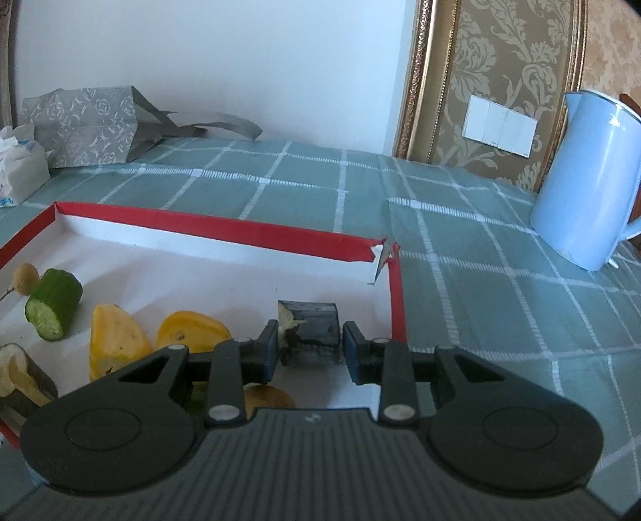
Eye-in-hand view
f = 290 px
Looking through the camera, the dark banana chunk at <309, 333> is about 127 millimetres away.
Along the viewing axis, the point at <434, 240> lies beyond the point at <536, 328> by 88 millimetres.
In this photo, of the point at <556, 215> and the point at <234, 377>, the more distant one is the point at <556, 215>.
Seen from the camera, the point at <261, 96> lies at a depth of 586 millimetres.
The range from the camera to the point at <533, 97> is 426 millimetres.
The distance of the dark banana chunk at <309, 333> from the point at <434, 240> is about 203 millimetres.
